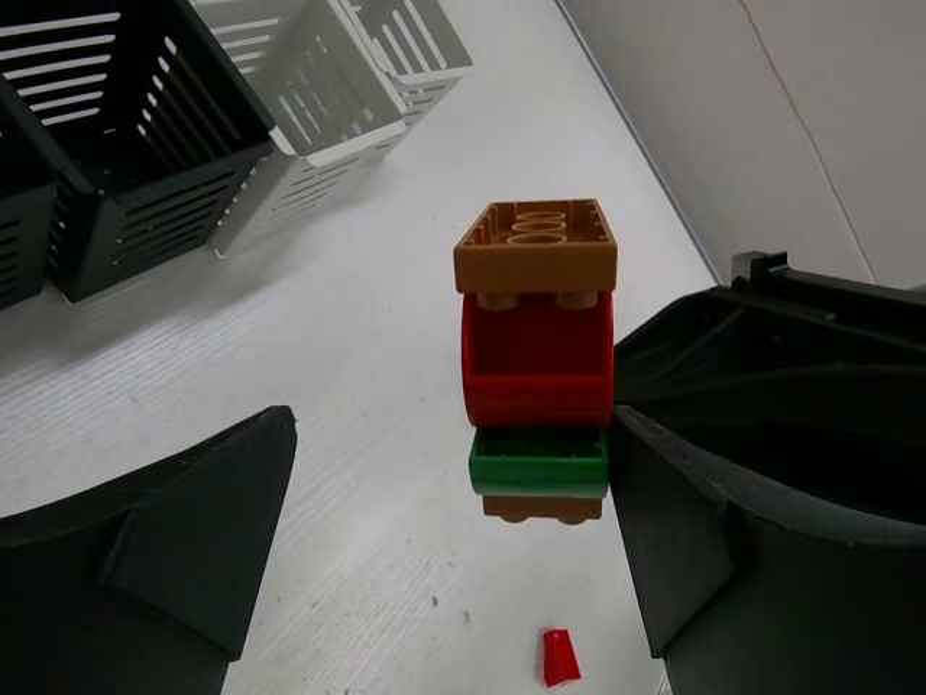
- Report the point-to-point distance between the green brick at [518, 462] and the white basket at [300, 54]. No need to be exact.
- 29 centimeters
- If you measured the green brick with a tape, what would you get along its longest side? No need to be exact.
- 3 centimeters
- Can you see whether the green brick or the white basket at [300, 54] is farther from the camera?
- The white basket
